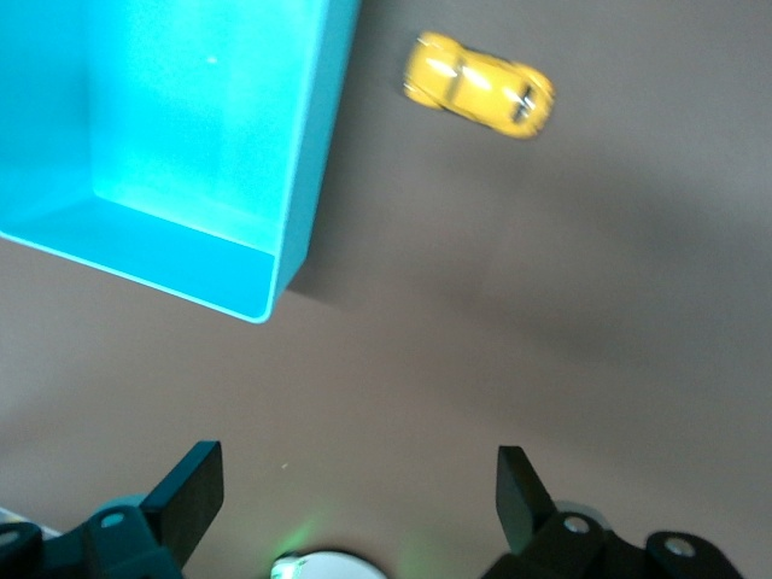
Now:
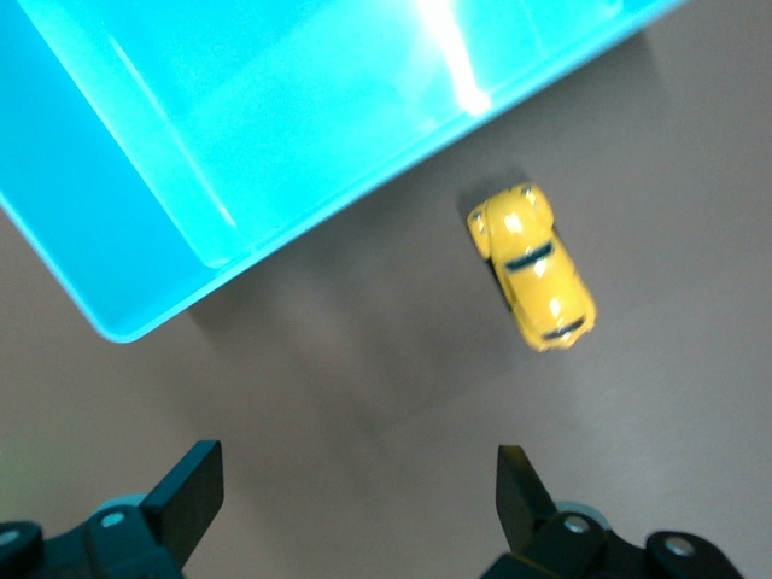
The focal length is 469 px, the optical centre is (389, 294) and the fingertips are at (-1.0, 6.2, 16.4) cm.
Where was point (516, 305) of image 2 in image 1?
[480, 118]
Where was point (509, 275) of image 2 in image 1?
[455, 103]
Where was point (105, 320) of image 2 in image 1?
[245, 312]
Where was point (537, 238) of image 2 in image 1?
[452, 62]
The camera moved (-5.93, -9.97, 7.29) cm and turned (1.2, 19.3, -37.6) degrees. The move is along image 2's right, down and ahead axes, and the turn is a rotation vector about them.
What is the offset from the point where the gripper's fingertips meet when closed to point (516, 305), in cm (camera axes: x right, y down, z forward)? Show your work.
Match in image 1: (480, 118)
Lens distortion: small
Without the rotation = (480, 118) rotated by (-1.2, -19.3, 37.6) degrees = (413, 174)
Disparity in y = 174 − 305 = -131 px
Pixels from centre = 174 − 294 = -120 px
Depth = (focal length × move down − pixels from centre × move ahead) ÷ disparity = (469 × (-9.97) − (-120) × 7.29) ÷ (-131) = (-4675.93 − (-874.8)) ÷ (-131) = -3801.13 ÷ (-131) = 29.0 cm
Right of the camera = (x − centre x) × depth ÷ focal length = (516 − 389) × 29.0 ÷ 469 = 7.9 cm
Down from the camera = (y − centre y) × depth ÷ focal length = (305 − 294) × 29.0 ÷ 469 = 0.7 cm
Offset = (right, down, depth) − fingertips = (7.9, 0.7, 29.0) − (-1.0, 6.2, 16.4) = (8.9, -5.5, 12.6) cm
Would closing now pinch that exact spot? no
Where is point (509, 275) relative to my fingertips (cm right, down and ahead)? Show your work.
Match in image 1: (455, 103)
Lens distortion: small
Without the rotation = (455, 103) rotated by (-1.2, -19.3, 37.6) degrees = (404, 147)
Disparity in y = 147 − 275 = -128 px
Pixels from centre = 147 − 294 = -147 px
Depth = (focal length × move down − pixels from centre × move ahead) ÷ disparity = (469 × (-9.97) − (-147) × 7.29) ÷ (-128) = (-4675.93 − (-1071.63)) ÷ (-128) = -3604.3 ÷ (-128) = 28.2 cm
Right of the camera = (x − centre x) × depth ÷ focal length = (509 − 389) × 28.2 ÷ 469 = 7.2 cm
Down from the camera = (y − centre y) × depth ÷ focal length = (275 − 294) × 28.2 ÷ 469 = -1.1 cm
Offset = (right, down, depth) − fingertips = (7.2, -1.1, 28.2) − (-1.0, 6.2, 16.4) = (8.2, -7.3, 11.8) cm
Would closing now pinch that exact spot? no
